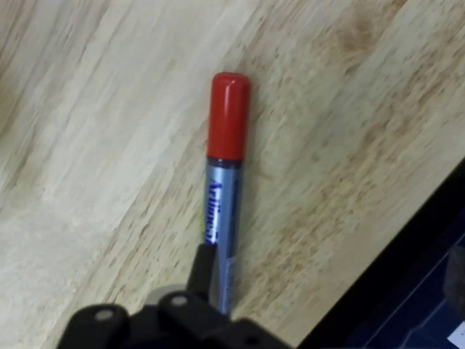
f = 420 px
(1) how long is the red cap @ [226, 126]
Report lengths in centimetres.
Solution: 3.7 cm.
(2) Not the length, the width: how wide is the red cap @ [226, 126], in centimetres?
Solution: 1.6 cm.
